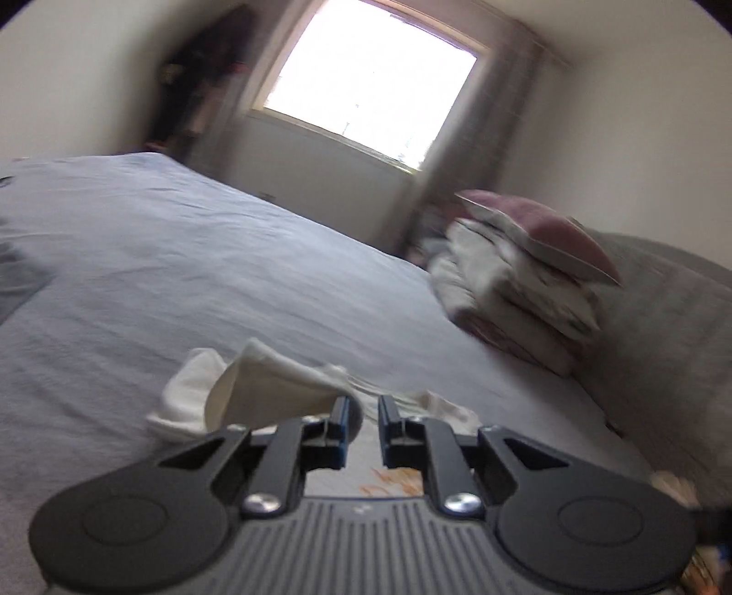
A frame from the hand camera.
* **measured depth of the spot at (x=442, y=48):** 2.052 m
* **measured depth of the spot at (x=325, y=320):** 0.611 m
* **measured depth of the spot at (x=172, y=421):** 0.238 m
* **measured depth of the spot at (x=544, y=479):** 0.062 m
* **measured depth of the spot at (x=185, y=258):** 0.563 m
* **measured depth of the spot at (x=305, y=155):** 2.301 m
